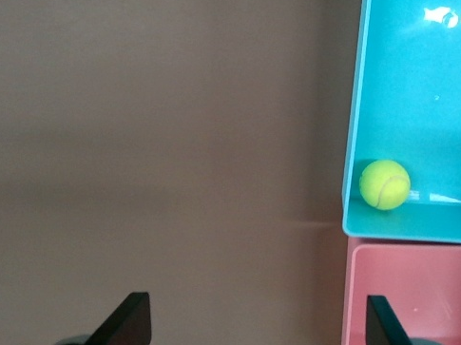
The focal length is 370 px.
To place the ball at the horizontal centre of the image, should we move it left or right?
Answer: left
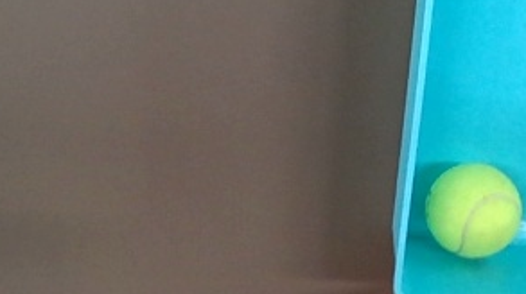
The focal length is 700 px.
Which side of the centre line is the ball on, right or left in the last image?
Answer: right
